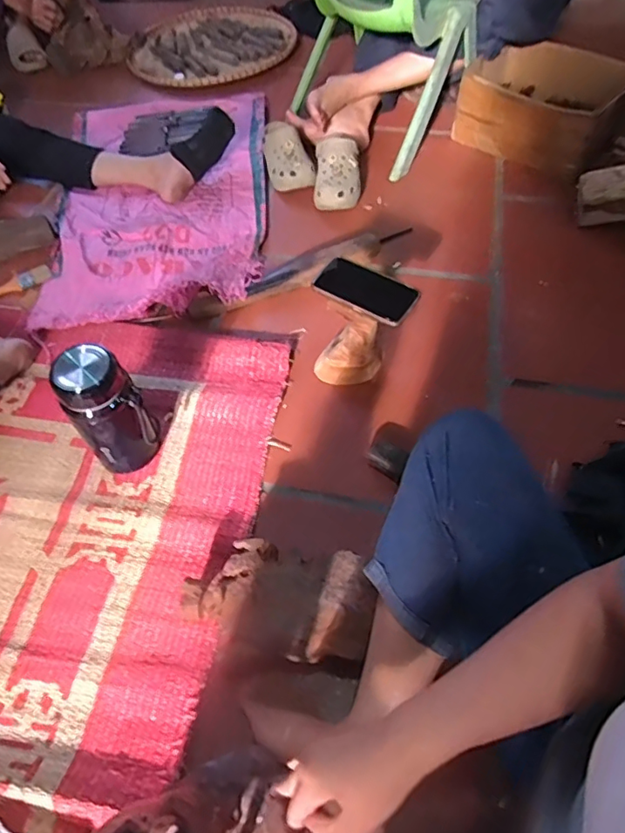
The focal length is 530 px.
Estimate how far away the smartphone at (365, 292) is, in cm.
76.7
